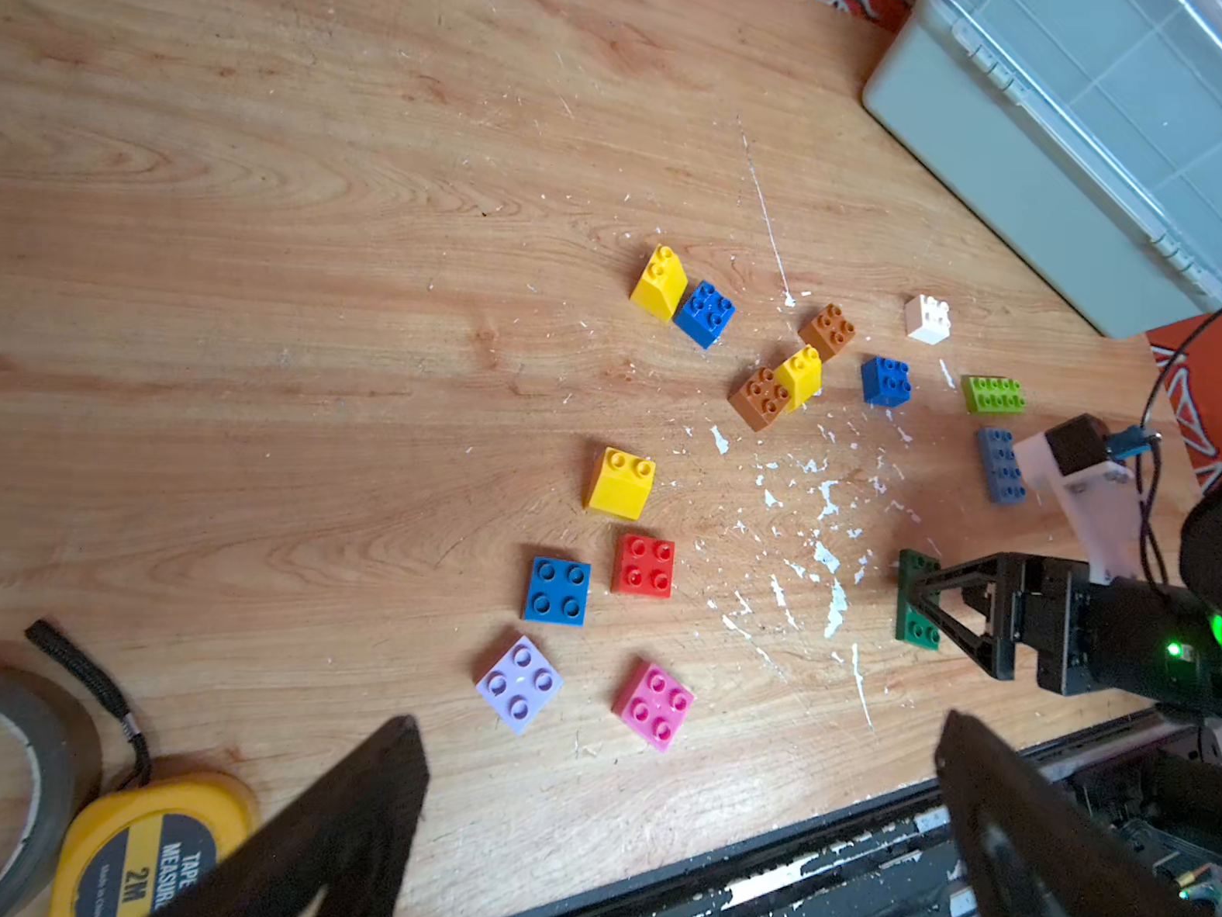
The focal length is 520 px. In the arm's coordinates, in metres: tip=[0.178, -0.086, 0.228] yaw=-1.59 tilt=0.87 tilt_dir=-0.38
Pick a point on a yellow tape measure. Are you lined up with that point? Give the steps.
Yellow tape measure: at (142, 857)
Going straight down, the gripper lands at: (529, 671)
Error right in the image ≈ -0.139 m
Error up in the image ≈ -0.059 m
Image right, in the arm's axes = (cos(yaw), sin(yaw)) = (cos(-1.59), sin(-1.59)) = (-0.019, -1.000)
Image up, in the arm's axes = (-sin(yaw), cos(yaw)) = (1.000, -0.019)
Move = error right × image right + error up × image up = -0.139 × (-0.019, -1.000) + (-0.059) × (1.000, -0.019) = (-0.056, 0.140) m
New position = tip + move = (0.178, -0.086) + (-0.056, 0.140) = (0.122, 0.054) m
Distance to move = √((-0.056)² + 0.140²) = 0.151 m
Lined up (within 0.02 m)? 0.151 ≥ 0.02, so no
